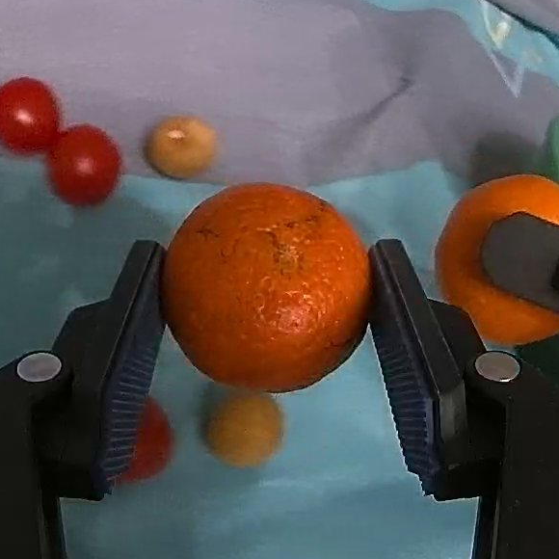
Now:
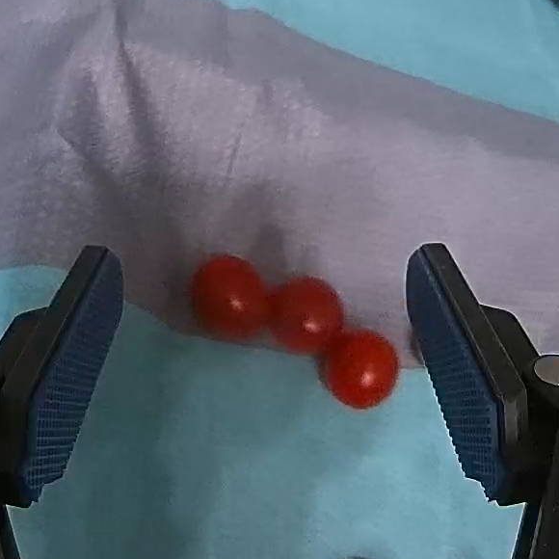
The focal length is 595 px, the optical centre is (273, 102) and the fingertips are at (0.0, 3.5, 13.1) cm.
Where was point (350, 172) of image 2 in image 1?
out of view
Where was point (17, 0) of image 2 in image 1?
out of view
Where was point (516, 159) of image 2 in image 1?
out of view
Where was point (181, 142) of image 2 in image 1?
out of view
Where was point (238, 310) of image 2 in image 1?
out of view
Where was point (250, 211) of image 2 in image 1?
out of view
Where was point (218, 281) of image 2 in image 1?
out of view
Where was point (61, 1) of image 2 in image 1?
out of view
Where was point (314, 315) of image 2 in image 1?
[27, 109]
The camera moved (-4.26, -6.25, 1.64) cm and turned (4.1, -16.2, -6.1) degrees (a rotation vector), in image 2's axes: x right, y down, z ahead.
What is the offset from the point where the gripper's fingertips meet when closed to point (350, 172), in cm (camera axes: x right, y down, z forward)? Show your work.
Match in image 1: out of view, so can't triangulate
Depth by eye ≈ 24.3 cm
Right of the camera = (x - centre x) · depth / focal length = (350 - 273) · 24.3 / 595 = 3.1 cm
Down from the camera = (y - centre y) · depth / focal length = (172 - 102) · 24.3 / 595 = 2.9 cm
From the fingertips = (right, down, depth) - fingertips = (3.1, 2.9, 24.3) - (0.0, 3.5, 13.1) = (3.1, -0.6, 11.2) cm
Between the fingers? no
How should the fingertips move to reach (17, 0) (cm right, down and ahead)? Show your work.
Match in image 1: out of view, so can't triangulate
Depth by eye ≈ 23.1 cm
Right of the camera ≈ -10.7 cm
Down from the camera ≈ -4.3 cm
From the fingertips = (right, down, depth) - fingertips = (-10.7, -4.3, 23.1) - (0.0, 3.5, 13.1) = (-10.7, -7.8, 10.0) cm
Between the fingers? no
